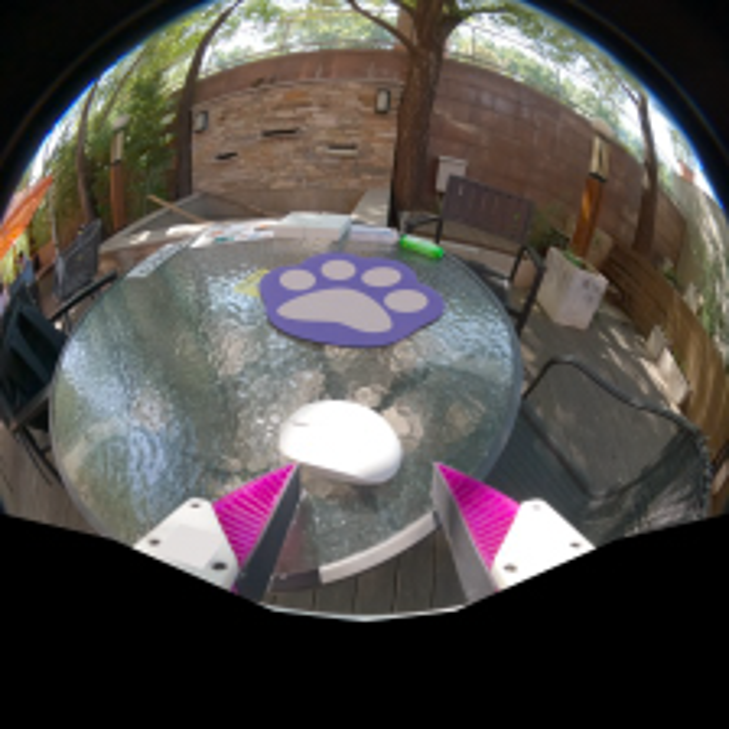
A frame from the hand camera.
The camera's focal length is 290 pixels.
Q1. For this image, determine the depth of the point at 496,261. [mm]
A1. 2195

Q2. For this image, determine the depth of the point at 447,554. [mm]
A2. 752

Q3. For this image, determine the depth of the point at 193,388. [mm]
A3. 254

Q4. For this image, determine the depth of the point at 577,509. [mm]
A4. 492

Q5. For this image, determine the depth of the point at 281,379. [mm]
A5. 276

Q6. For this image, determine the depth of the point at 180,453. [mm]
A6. 200

